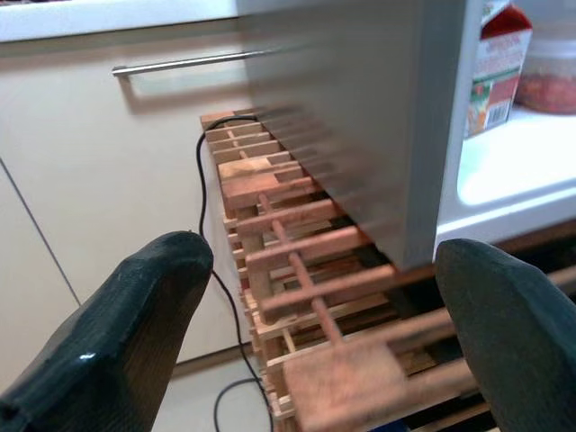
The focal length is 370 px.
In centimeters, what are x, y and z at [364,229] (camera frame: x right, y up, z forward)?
(5.0, -0.9, 25.2)

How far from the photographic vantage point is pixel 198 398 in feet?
2.701

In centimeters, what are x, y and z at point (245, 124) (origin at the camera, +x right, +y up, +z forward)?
(-6.4, 12.4, 50.2)

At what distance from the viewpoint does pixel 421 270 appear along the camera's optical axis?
0.222 metres

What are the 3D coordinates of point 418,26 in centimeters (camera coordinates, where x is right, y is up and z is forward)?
(5.3, 7.9, 15.3)

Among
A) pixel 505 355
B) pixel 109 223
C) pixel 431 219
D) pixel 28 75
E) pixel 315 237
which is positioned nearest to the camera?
pixel 505 355

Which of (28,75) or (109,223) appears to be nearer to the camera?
(28,75)

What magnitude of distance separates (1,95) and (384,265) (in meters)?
0.525

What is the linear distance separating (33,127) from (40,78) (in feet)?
0.219

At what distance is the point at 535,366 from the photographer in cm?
6.3

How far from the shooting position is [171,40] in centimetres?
49.5

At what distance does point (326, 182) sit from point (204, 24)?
1.097 feet

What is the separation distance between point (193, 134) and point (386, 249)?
0.418m

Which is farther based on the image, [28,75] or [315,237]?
[28,75]

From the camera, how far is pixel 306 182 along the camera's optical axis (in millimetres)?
340

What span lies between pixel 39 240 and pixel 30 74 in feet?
0.821

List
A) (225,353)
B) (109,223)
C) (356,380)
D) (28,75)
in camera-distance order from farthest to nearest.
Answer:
1. (225,353)
2. (109,223)
3. (28,75)
4. (356,380)

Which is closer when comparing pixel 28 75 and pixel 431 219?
pixel 431 219

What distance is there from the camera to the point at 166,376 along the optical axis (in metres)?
0.076

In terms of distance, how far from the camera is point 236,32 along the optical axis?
513mm

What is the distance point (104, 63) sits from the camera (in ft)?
1.597

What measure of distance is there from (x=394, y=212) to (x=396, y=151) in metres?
0.037

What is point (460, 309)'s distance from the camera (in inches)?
3.51
